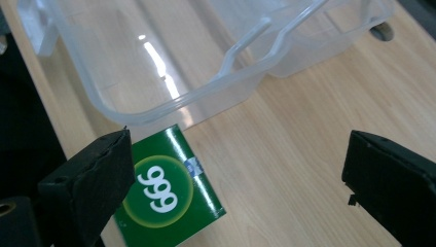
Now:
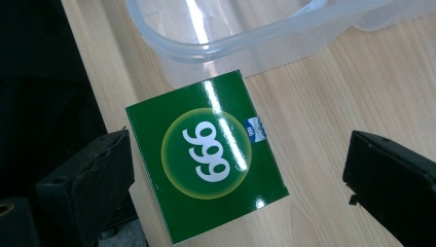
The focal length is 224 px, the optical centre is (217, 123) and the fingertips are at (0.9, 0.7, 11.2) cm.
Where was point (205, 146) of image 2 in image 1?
[156, 185]
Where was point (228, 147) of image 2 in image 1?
[174, 183]
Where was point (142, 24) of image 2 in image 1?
[98, 103]
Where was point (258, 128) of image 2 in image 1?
[196, 165]
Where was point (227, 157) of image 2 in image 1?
[175, 191]
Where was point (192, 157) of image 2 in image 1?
[147, 195]
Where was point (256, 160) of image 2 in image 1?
[197, 190]
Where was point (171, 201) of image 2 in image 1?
[133, 234]
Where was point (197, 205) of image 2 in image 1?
[155, 233]
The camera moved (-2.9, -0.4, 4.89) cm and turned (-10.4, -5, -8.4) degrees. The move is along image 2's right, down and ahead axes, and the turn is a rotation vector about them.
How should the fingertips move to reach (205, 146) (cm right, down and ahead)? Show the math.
Same point in image 1: (156, 185)
Lens distortion: small
Without the rotation = (156, 185) rotated by (10.4, 5, 8.4) degrees = (173, 135)
Shift in x = 173 - 205 = -32 px
Pixels from centre = 173 - 217 = -44 px
Depth = (focal length * move right - pixels from centre * move ahead) / shift = (224 * (-2.9) - (-44) * 4.89) / (-32) = (-649.6 - (-215.16)) / (-32) = -434.44 / (-32) = 13.6 cm
Right of the camera = (x - centre x) * depth / focal length = (205 - 217) * 13.6 / 224 = -0.7 cm
Down from the camera = (y - centre y) * depth / focal length = (146 - 123) * 13.6 / 224 = 1.4 cm
From the fingertips = (right, down, depth) - fingertips = (-0.7, 1.4, 13.6) - (0.9, 0.7, 11.2) = (-1.6, 0.7, 2.4) cm
Between the fingers? no
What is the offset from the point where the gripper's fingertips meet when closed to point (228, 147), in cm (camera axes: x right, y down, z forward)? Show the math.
Same point in image 1: (174, 183)
Lens distortion: small
Without the rotation = (174, 183) rotated by (10.4, 5, 8.4) degrees = (190, 135)
Shift in x = 190 - 228 = -38 px
Pixels from centre = 190 - 217 = -27 px
Depth = (focal length * move right - pixels from centre * move ahead) / shift = (224 * (-2.9) - (-27) * 4.89) / (-38) = (-649.6 - (-132.03)) / (-38) = -517.57 / (-38) = 13.6 cm
Right of the camera = (x - centre x) * depth / focal length = (228 - 217) * 13.6 / 224 = 0.7 cm
Down from the camera = (y - centre y) * depth / focal length = (147 - 123) * 13.6 / 224 = 1.5 cm
From the fingertips = (right, down, depth) - fingertips = (0.7, 1.5, 13.6) - (0.9, 0.7, 11.2) = (-0.2, 0.8, 2.4) cm
Between the fingers? no
